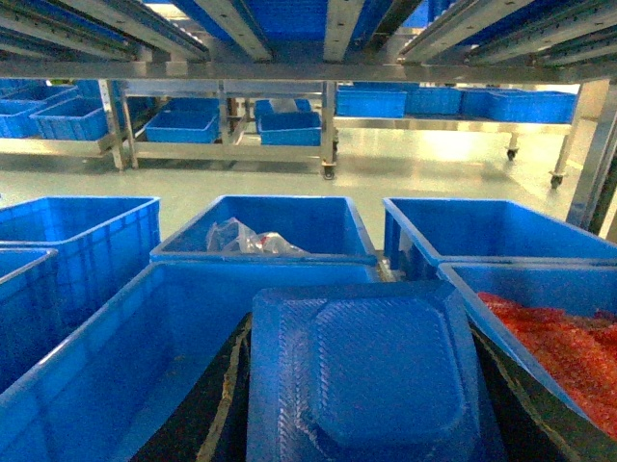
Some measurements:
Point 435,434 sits 6 cm from the camera.
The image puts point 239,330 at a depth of 8 cm.
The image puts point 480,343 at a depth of 8 cm.
